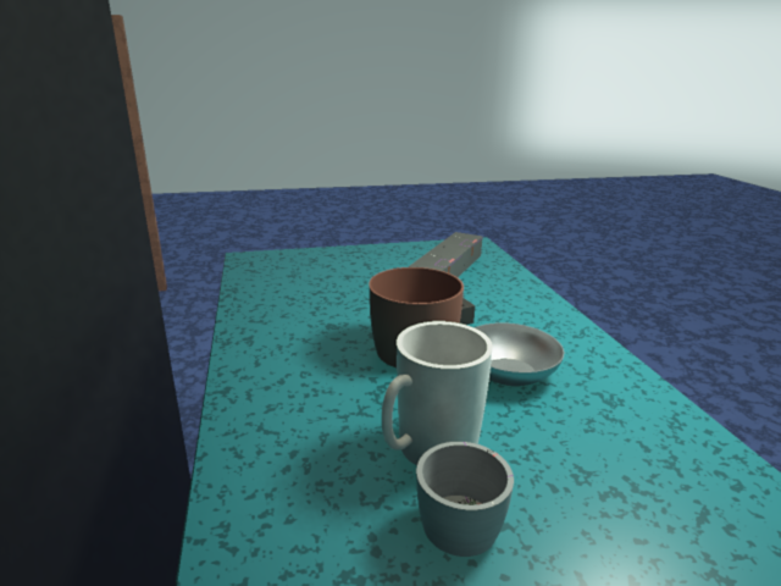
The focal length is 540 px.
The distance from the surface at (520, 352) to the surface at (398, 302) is 19.0 centimetres.
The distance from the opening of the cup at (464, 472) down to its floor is 5.2 centimetres.
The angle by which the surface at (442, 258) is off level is 0°.
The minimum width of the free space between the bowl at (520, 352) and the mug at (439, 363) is 6.8 centimetres.
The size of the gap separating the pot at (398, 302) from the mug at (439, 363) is 8.9 centimetres.
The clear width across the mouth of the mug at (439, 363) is 8.1 centimetres.
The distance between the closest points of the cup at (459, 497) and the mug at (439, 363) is 2.3 centimetres.
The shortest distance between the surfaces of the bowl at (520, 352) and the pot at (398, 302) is 1.1 centimetres.
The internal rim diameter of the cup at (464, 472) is 6.9 centimetres.
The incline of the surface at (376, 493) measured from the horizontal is 0°.
